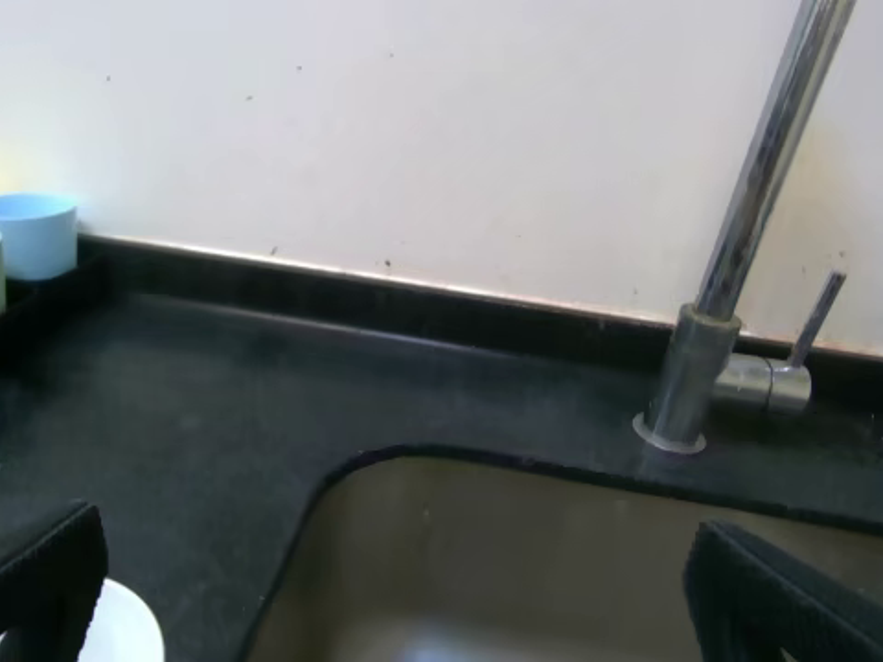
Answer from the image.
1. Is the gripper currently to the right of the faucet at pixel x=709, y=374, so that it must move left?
no
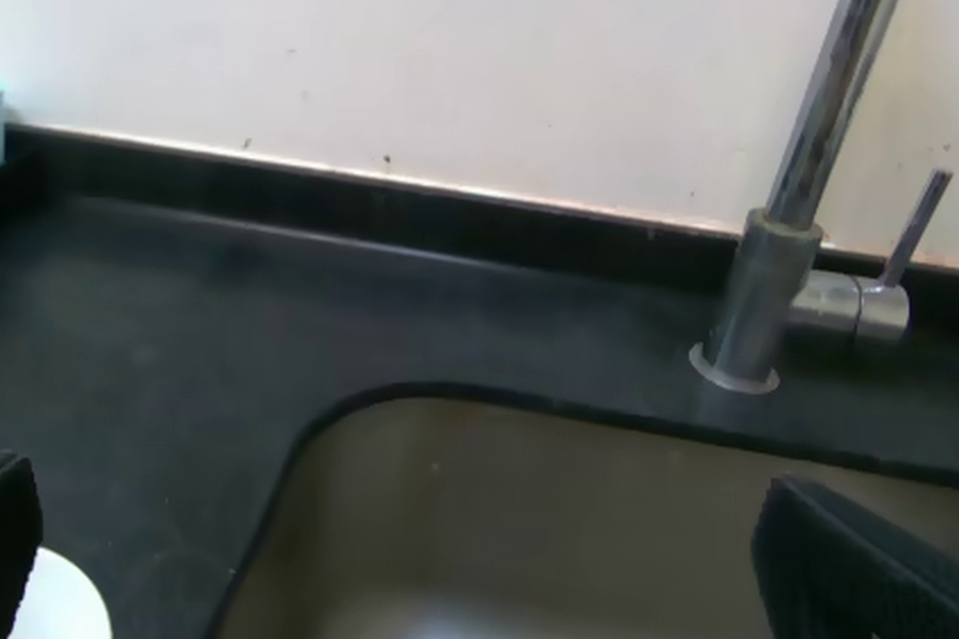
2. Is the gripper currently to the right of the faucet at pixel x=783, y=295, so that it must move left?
no
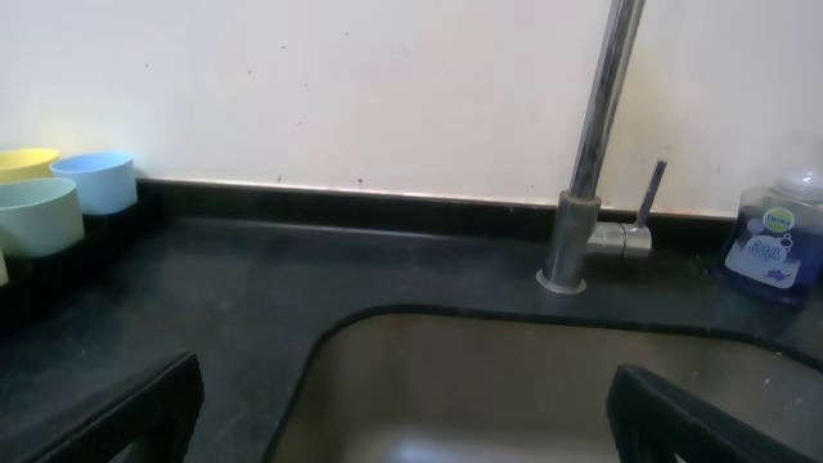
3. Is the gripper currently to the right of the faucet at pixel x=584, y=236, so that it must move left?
no
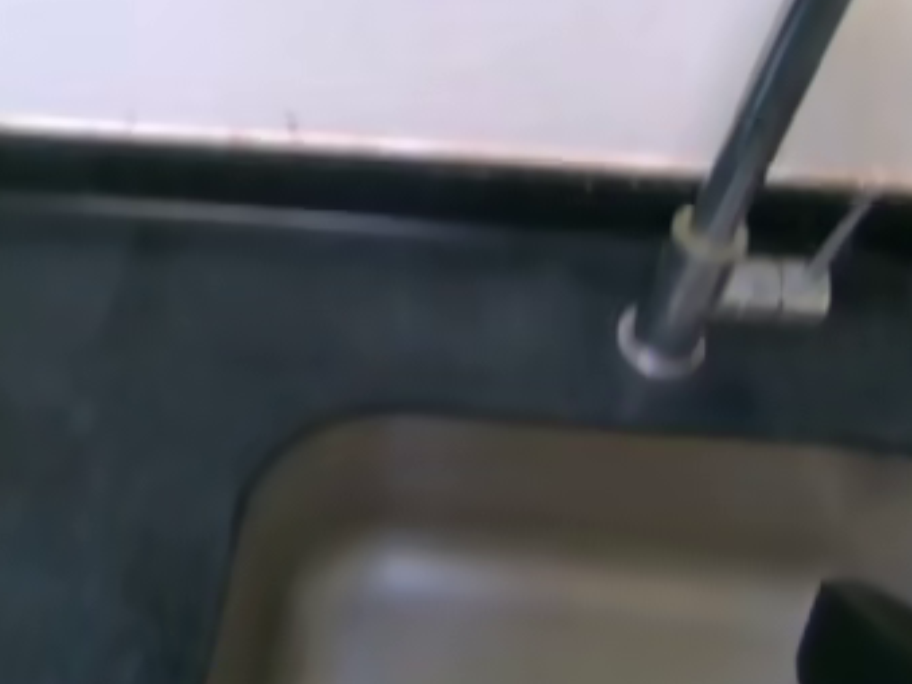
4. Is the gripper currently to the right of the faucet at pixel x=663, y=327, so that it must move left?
no
